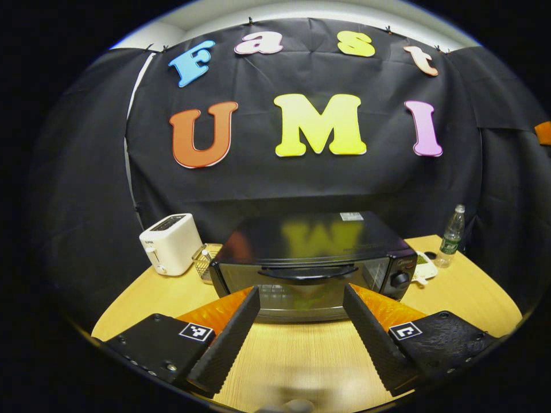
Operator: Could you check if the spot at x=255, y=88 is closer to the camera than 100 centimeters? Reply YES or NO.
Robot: YES
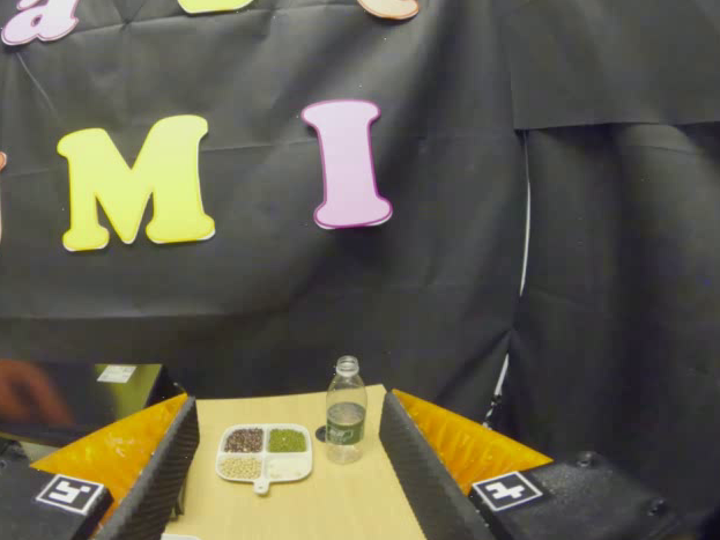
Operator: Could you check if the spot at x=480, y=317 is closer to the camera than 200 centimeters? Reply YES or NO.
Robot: YES
